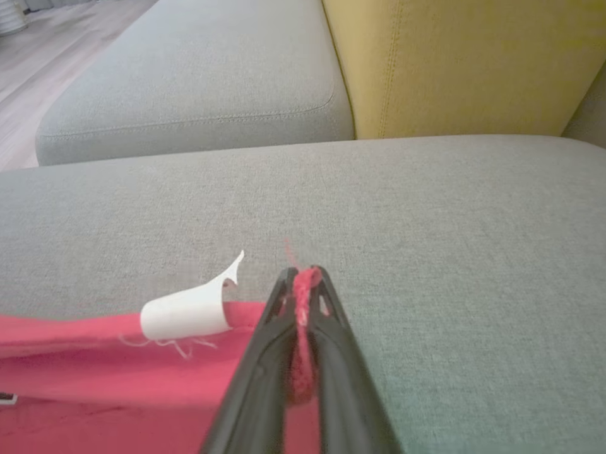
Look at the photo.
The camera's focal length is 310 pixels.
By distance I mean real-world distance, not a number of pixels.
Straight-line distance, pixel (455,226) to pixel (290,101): 353 millimetres.
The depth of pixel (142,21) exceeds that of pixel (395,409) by 652 millimetres.
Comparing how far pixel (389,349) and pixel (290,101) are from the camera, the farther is pixel (290,101).
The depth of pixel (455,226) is 250 millimetres.
